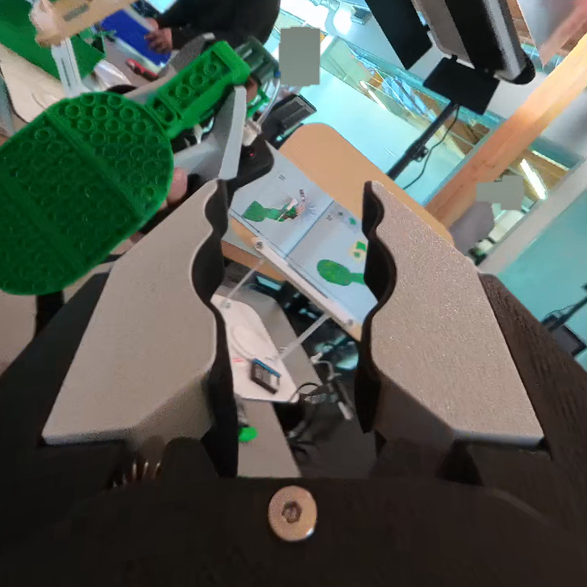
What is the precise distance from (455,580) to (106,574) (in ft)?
0.123

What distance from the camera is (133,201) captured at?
0.557 ft

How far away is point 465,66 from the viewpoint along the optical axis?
762 millimetres

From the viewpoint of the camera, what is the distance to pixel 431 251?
0.099 m

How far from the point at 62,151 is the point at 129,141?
27 mm

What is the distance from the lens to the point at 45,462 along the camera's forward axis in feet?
0.212

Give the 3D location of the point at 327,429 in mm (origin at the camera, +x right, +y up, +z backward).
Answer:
(58, -209, -742)

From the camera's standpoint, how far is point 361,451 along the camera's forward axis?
2.317ft

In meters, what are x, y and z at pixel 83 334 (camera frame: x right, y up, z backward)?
(-0.039, -0.006, -0.082)

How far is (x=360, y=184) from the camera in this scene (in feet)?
2.184

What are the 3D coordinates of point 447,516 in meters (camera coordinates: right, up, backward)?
(0.018, -0.025, -0.055)

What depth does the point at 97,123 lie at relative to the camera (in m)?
0.169

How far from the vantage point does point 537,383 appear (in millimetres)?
73

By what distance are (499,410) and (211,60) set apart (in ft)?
0.567

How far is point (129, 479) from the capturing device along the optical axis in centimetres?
6.9
